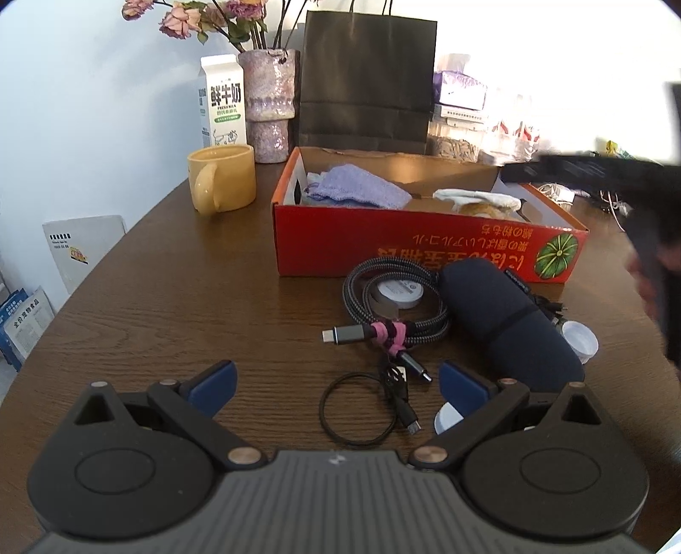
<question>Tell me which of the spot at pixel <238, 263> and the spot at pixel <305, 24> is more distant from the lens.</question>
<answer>The spot at pixel <305, 24></answer>
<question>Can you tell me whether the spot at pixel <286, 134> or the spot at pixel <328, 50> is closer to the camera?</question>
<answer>The spot at pixel <328, 50></answer>
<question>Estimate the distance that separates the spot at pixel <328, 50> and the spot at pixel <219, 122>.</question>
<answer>24.4 centimeters</answer>
